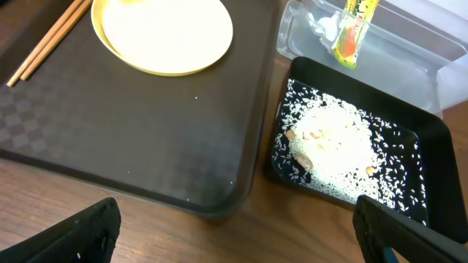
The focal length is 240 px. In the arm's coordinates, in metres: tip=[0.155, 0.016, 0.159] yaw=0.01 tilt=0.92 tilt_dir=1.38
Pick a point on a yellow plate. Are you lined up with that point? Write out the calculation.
Yellow plate: at (168, 36)
Where the gripper would land, going straight down: (188, 235)
Offset right in the image ≈ -0.052 m
Offset up in the image ≈ 0.258 m
Image right, in the arm's axes = (cos(yaw), sin(yaw)) = (cos(0.01), sin(0.01)) = (1.000, 0.010)
Image up, in the arm's axes = (-sin(yaw), cos(yaw)) = (-0.010, 1.000)
Move = offset right × image right + offset up × image up = -0.052 × (1.000, 0.010) + 0.258 × (-0.010, 1.000) = (-0.055, 0.257) m
Target = tip + move = (0.155, 0.016) + (-0.055, 0.257) = (0.100, 0.273) m
Distance to move = √((-0.055)² + 0.257²) = 0.263 m
Lined up (within 0.02 m)? 0.263 ≥ 0.02, so no
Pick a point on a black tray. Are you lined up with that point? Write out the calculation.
Black tray: at (151, 135)
Where the gripper would land, going straight down: (188, 235)
Offset right in the image ≈ -0.052 m
Offset up in the image ≈ 0.105 m
Image right, in the arm's axes = (cos(yaw), sin(yaw)) = (cos(0.01), sin(0.01)) = (1.000, 0.010)
Image up, in the arm's axes = (-sin(yaw), cos(yaw)) = (-0.010, 1.000)
Move = offset right × image right + offset up × image up = -0.052 × (1.000, 0.010) + 0.105 × (-0.010, 1.000) = (-0.053, 0.104) m
Target = tip + move = (0.155, 0.016) + (-0.053, 0.104) = (0.102, 0.120) m
Distance to move = √((-0.053)² + 0.104²) = 0.117 m
Lined up (within 0.02 m)? 0.117 ≥ 0.02, so no
